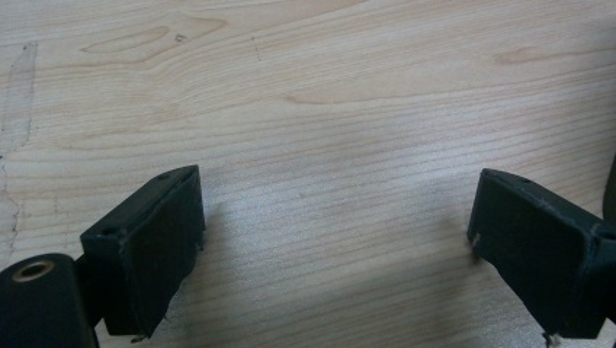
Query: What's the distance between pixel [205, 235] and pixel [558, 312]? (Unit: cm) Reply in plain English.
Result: It's about 11.3 cm.
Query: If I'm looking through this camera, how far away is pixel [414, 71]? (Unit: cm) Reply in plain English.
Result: Around 15.4 cm.
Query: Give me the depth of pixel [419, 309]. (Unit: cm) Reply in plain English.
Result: Roughly 12.0 cm from the viewpoint.
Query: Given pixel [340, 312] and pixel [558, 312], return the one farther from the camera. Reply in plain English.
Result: Pixel [340, 312] is further.
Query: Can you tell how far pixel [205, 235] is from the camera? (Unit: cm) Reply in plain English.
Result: About 12.7 cm from the camera.
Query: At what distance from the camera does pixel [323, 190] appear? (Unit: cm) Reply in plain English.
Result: Estimated at 13.4 cm.
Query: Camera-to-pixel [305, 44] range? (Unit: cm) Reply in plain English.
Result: It's 15.8 cm away.
